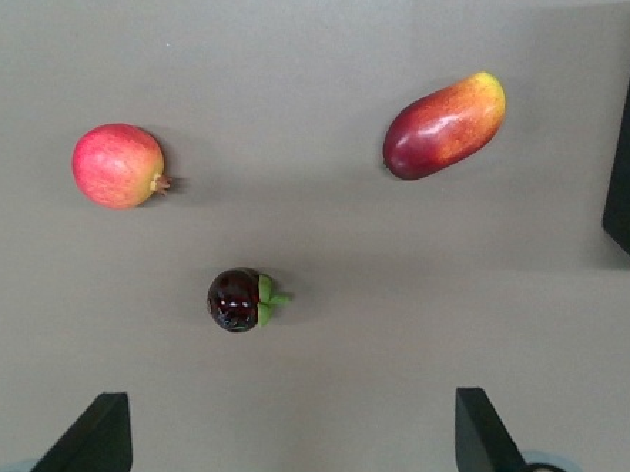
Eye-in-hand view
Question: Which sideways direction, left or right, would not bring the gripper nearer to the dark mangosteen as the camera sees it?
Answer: Right.

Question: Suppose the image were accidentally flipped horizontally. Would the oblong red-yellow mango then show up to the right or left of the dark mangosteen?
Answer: Left.

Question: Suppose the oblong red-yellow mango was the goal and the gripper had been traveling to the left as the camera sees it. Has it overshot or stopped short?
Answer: Overshot.

